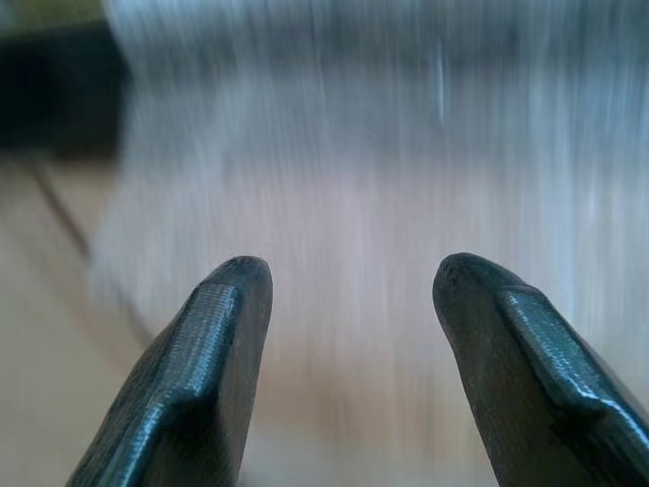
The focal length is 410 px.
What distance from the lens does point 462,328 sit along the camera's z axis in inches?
3.51

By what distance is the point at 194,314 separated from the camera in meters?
0.07

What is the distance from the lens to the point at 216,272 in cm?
8.3

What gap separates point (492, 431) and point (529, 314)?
0.02 meters

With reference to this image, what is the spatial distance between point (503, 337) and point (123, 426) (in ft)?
0.20

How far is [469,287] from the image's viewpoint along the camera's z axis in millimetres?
86

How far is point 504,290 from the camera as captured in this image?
0.242 feet

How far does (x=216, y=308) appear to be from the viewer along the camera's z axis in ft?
0.23

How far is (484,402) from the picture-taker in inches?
3.04

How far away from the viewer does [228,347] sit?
65 mm

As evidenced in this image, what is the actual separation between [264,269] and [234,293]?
0.78 inches

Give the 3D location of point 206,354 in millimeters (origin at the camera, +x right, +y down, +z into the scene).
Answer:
(-19, 17, 62)

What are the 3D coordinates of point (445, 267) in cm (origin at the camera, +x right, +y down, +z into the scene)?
(2.8, 0.6, 9.9)

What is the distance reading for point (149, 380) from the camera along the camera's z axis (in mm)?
59

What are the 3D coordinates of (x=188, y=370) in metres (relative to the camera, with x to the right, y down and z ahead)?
(-0.021, 0.019, 0.060)
